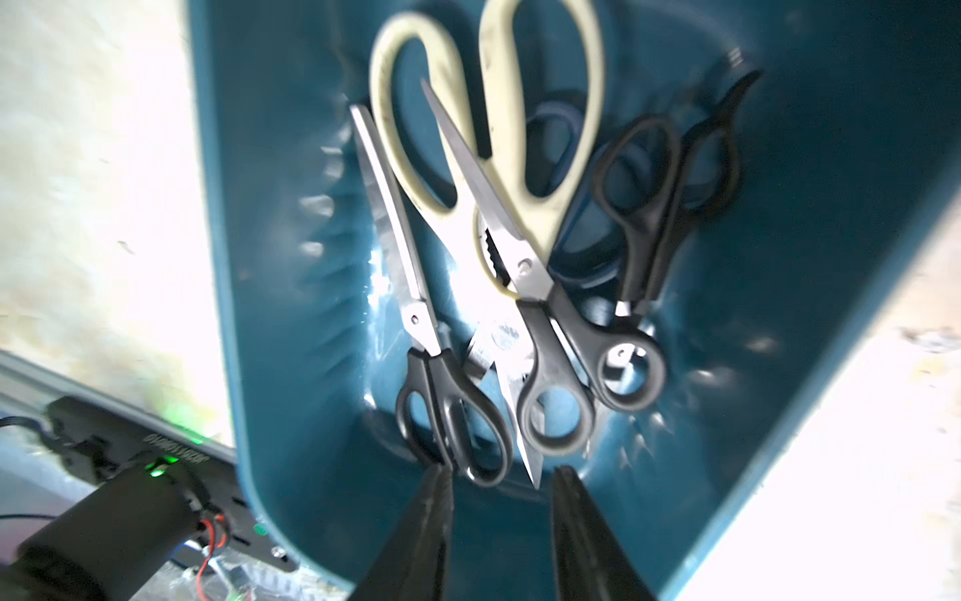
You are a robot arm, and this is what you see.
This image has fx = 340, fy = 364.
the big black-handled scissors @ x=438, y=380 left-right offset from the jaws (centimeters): 2.3 to the left
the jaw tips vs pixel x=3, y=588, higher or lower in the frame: higher
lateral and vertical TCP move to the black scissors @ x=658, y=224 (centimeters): 5.9 to the right / 5.6 up
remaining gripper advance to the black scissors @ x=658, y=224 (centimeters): 5.3
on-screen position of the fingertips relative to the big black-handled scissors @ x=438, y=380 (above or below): below
